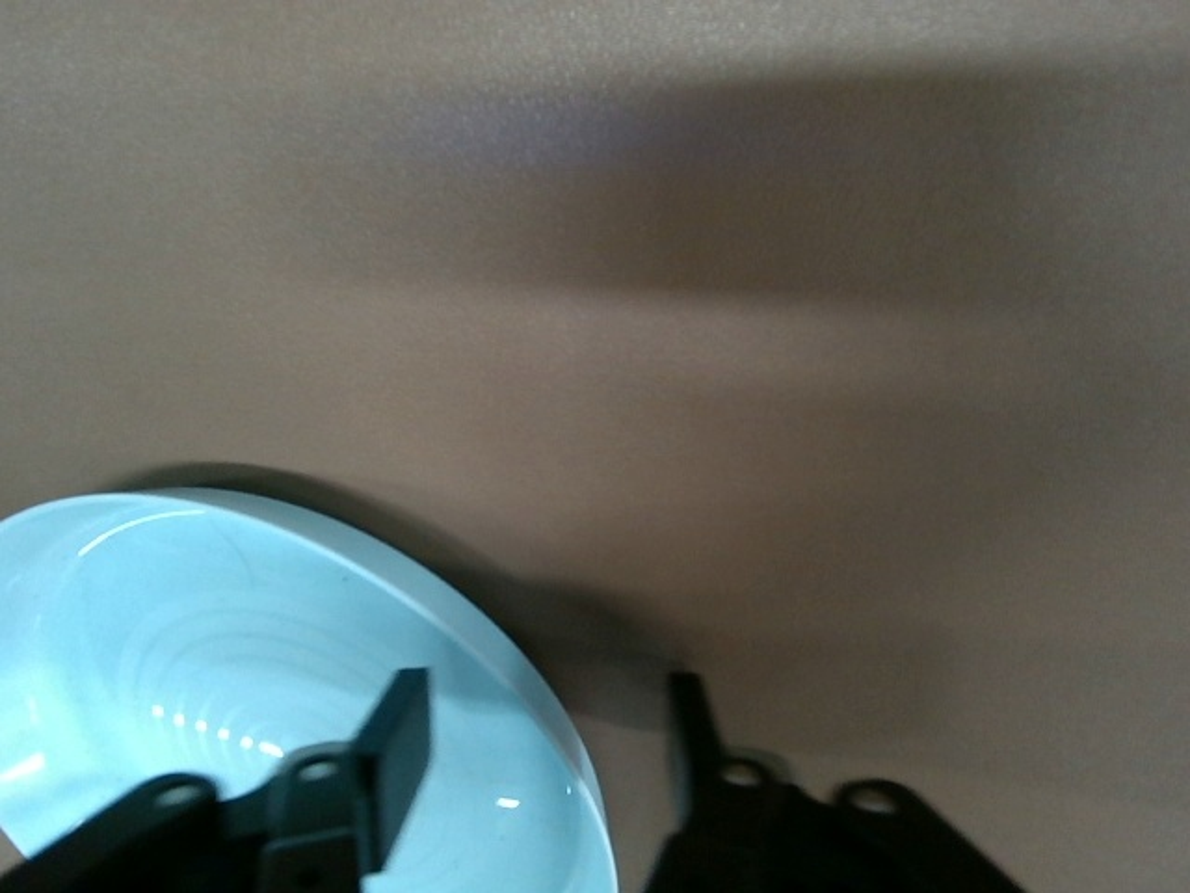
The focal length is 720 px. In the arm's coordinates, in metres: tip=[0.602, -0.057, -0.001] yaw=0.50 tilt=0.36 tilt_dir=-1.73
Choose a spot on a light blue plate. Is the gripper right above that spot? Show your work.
Light blue plate: pixel (192, 631)
Going straight down, the gripper lands at: (552, 711)
Gap right in the image ≈ -0.092 m
Gap up in the image ≈ 0.008 m
Image right, in the arm's axes = (cos(yaw), sin(yaw)) = (cos(0.50), sin(0.50)) = (0.878, 0.479)
Image up, in the arm's axes = (-sin(yaw), cos(yaw)) = (-0.479, 0.878)
Move = gap right × image right + gap up × image up = -0.092 × (0.878, 0.479) + 0.008 × (-0.479, 0.878) = (-0.085, -0.037) m
New position = tip + move = (0.602, -0.057) + (-0.085, -0.037) = (0.517, -0.094) m
Distance to move = √((-0.085)² + (-0.037)²) = 0.093 m
Lined up (within 0.02 m)? 0.093 ≥ 0.02, so no
